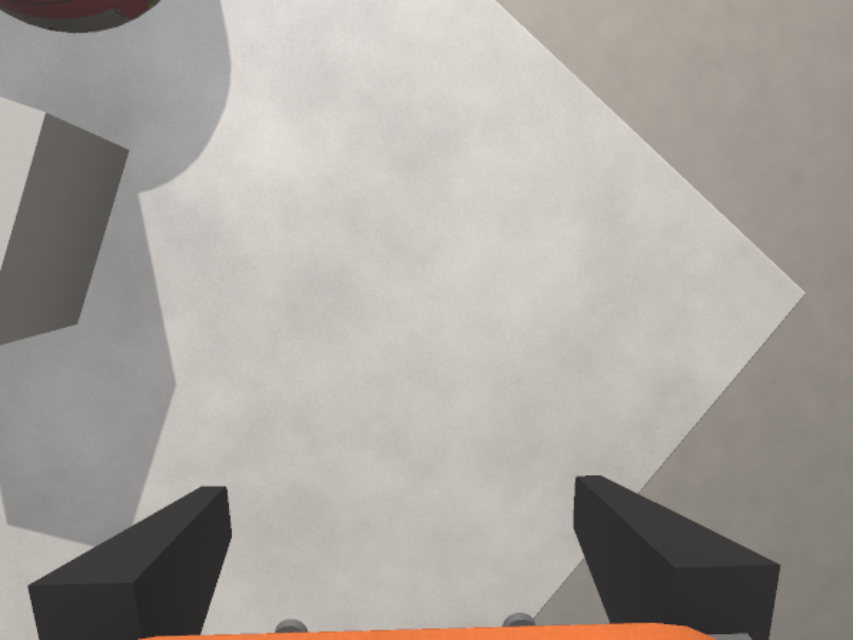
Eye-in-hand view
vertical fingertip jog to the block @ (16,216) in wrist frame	up: 6.9 centimeters
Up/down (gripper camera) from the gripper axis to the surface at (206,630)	down
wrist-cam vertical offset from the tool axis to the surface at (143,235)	up: 5.9 centimeters
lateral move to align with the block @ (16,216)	left: 10.1 centimeters
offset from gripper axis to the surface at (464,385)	right: 2.6 centimeters; up: 0.0 centimeters
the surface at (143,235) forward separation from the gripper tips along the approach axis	7.4 centimeters
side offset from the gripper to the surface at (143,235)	left: 9.2 centimeters
